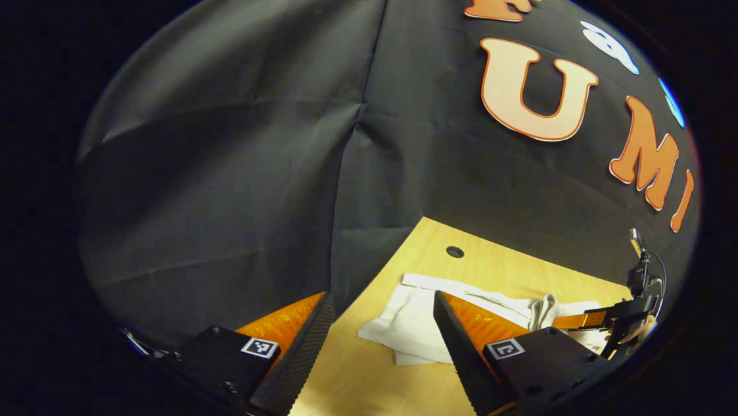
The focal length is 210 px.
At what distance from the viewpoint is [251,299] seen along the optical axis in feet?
1.682

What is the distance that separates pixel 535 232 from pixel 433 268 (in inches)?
15.29

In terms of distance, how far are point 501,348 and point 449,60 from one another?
2.183ft

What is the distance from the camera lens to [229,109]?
0.316 m

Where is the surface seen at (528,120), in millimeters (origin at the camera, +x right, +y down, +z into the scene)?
(410, -261, 384)

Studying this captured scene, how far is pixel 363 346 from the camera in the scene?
0.845 feet

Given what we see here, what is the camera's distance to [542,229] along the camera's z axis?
0.496 m

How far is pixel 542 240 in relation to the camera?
20.04 inches

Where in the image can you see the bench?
(372, 385)

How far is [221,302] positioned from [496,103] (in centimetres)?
97.8

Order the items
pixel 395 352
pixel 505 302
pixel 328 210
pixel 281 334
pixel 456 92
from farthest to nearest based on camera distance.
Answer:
pixel 328 210 > pixel 456 92 > pixel 505 302 > pixel 395 352 > pixel 281 334

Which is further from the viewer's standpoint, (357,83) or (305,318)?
(357,83)

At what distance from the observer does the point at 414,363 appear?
220mm

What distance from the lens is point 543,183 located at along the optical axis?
0.440m

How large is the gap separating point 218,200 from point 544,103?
837 mm

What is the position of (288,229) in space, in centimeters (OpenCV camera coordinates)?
(-21.9, 6.6, 54.3)

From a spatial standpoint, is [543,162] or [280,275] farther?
[280,275]

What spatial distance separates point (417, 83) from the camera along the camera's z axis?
18.95 inches
